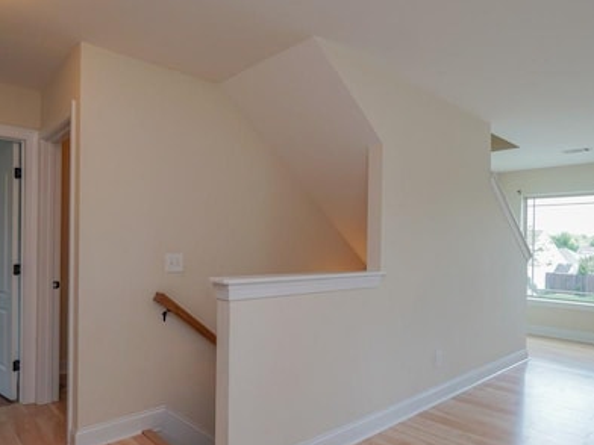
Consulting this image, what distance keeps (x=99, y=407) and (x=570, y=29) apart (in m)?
3.45

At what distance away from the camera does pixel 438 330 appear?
3.23m

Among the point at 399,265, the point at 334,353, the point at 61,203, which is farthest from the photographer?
the point at 61,203

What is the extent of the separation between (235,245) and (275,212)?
465 millimetres

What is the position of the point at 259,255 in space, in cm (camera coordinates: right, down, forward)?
(-28, 27, 337)

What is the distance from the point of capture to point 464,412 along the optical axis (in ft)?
9.73

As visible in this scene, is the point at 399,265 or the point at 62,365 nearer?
the point at 399,265

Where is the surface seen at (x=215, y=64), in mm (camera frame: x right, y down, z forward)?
(-514, -1028, 2868)

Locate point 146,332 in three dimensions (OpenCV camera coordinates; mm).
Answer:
(-968, 724, 2778)

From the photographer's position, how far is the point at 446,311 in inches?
130

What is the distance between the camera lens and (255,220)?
3.36 m

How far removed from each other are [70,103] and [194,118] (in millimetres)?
738

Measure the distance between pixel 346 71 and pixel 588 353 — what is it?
177 inches

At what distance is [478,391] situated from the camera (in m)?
3.39

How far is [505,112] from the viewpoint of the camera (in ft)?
11.7

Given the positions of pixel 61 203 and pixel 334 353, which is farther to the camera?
pixel 61 203

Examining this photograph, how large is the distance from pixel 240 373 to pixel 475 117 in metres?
3.03

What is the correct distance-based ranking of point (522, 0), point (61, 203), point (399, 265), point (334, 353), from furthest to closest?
1. point (61, 203)
2. point (399, 265)
3. point (334, 353)
4. point (522, 0)

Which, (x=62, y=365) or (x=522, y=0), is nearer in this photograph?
(x=522, y=0)

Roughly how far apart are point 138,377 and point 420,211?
227 centimetres

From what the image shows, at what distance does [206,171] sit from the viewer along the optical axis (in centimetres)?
311

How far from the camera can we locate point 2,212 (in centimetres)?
353

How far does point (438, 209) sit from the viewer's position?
328 cm
